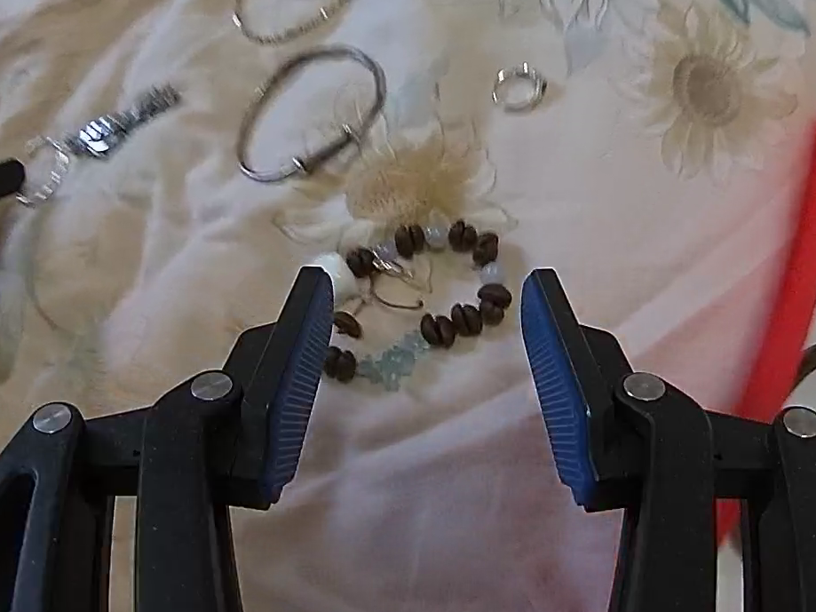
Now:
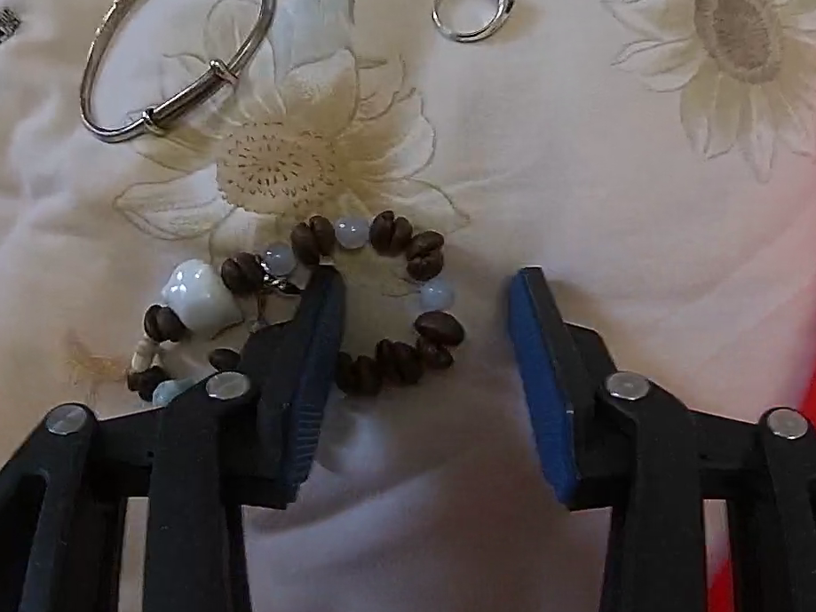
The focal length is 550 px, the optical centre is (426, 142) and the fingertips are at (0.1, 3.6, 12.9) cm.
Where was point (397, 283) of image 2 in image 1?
[467, 269]
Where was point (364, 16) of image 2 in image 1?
[446, 96]
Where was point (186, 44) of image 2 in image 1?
[320, 117]
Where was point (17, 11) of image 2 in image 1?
[177, 90]
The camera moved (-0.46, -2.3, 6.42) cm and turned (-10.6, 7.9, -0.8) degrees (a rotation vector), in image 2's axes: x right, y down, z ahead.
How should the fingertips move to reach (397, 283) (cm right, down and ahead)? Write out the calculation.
Same point in image 1: (467, 269)
Lens distortion: small
Without the rotation = (467, 269) rotated by (10.6, -7.9, 0.8) degrees = (390, 165)
Parallax in y = 165 - 283 = -118 px
Pixels from centre = 165 - 142 = 23 px
Depth = (focal length × move down - pixels from centre × move ahead) / parallax = (550 × (-2.3) - 23 × 6.42) / (-118) = (-1265 - 147.66) / (-118) = -1412.66 / (-118) = 12.0 cm
Right of the camera = (x - centre x) × depth / focal length = (397 - 426) × 12.0 / 550 = -0.6 cm
Down from the camera = (y - centre y) × depth / focal length = (283 - 142) × 12.0 / 550 = 3.1 cm
From the fingertips = (right, down, depth) - fingertips = (-0.6, 3.1, 12.0) - (0.1, 3.6, 12.9) = (-0.7, -0.5, -0.9) cm
Between the fingers? yes
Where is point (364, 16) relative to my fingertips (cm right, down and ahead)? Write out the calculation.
Same point in image 1: (446, 96)
Lens distortion: too large to triangulate
Estimated depth ≈ 13.6 cm
Right of the camera = (x - centre x) × depth / focal length = (364 - 426) × 13.6 / 550 = -1.5 cm
Down from the camera = (y - centre y) × depth / focal length = (16 - 142) × 13.6 / 550 = -3.1 cm
From the fingertips = (right, down, depth) - fingertips = (-1.5, -3.1, 13.6) - (0.1, 3.6, 12.9) = (-1.6, -6.7, 0.7) cm
Between the fingers? no
